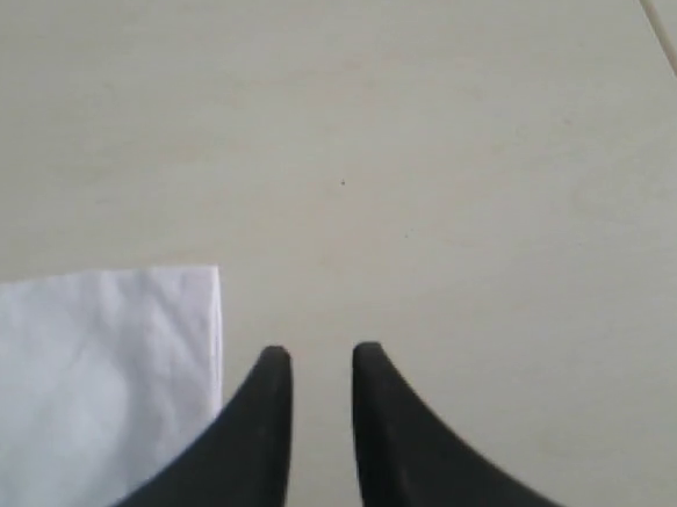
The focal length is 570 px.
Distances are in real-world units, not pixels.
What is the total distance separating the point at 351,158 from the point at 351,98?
0.075ft

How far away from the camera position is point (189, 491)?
69 mm

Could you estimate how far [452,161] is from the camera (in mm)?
196

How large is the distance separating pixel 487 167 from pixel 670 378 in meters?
0.09

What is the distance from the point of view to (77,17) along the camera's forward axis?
19.4 centimetres

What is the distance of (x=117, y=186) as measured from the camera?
0.595ft

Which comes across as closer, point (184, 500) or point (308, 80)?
point (184, 500)

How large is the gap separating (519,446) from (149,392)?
0.361ft

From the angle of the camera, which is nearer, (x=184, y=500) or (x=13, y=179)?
(x=184, y=500)

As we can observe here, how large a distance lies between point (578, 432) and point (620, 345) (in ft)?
0.10

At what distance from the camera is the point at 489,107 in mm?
203

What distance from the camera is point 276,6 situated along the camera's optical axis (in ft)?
0.67

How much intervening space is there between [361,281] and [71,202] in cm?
9.5

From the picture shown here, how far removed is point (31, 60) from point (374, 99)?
0.380 feet

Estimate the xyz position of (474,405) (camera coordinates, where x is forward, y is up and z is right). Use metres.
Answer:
(0.177, -0.046, 0.041)

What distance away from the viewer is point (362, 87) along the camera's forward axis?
0.654 ft

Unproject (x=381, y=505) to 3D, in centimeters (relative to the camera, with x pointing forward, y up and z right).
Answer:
(8.7, -3.7, 0.6)

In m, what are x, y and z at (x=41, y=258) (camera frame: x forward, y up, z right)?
(0.173, -0.001, -0.090)

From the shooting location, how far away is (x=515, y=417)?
17.7 centimetres

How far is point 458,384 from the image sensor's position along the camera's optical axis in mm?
178
